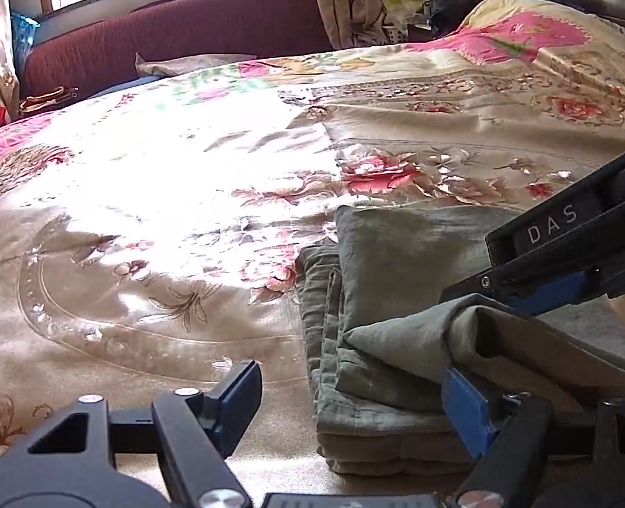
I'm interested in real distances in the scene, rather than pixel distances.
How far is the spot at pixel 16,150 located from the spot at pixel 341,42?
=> 66.2 in
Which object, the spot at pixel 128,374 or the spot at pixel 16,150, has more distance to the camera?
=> the spot at pixel 16,150
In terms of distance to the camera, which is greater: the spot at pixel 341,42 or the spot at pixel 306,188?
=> the spot at pixel 341,42
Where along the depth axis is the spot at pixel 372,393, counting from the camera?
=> 7.4 in
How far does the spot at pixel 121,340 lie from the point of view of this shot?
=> 11.7 in
